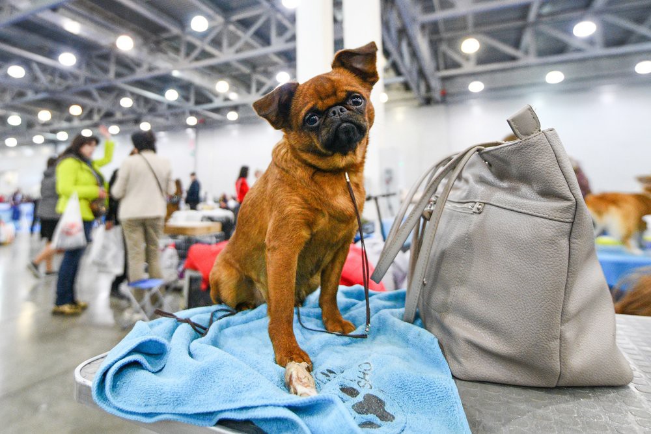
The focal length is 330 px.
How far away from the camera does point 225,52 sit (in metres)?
6.96

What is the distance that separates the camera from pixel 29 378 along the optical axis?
2225 millimetres

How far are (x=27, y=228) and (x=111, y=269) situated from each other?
45.3 ft

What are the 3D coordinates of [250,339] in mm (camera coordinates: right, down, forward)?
(-217, 356, 968)

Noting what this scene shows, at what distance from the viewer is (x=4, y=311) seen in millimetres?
3496

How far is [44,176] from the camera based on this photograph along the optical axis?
470 cm

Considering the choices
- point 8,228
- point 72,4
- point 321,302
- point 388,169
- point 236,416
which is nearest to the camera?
point 236,416

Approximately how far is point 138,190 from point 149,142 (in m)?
0.55

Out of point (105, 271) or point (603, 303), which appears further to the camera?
point (105, 271)

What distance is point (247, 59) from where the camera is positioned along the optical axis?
8.97m

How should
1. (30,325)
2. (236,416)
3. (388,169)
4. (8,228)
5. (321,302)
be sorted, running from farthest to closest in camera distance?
(8,228), (388,169), (30,325), (321,302), (236,416)

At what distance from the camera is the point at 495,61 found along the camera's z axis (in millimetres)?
8938

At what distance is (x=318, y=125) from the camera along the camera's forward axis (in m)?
0.96

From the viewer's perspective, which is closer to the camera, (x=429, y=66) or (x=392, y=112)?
(x=429, y=66)

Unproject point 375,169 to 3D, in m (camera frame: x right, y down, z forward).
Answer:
(0.56, -0.53, 3.72)

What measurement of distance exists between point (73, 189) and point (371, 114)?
3434mm

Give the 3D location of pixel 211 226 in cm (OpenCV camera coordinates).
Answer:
(-135, 12, 393)

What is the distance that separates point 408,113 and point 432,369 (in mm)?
10567

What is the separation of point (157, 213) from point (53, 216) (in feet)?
5.93

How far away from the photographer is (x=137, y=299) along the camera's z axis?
10.8ft

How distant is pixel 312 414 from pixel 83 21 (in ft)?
27.3

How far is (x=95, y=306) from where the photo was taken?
3.70 meters

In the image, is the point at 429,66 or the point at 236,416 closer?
the point at 236,416
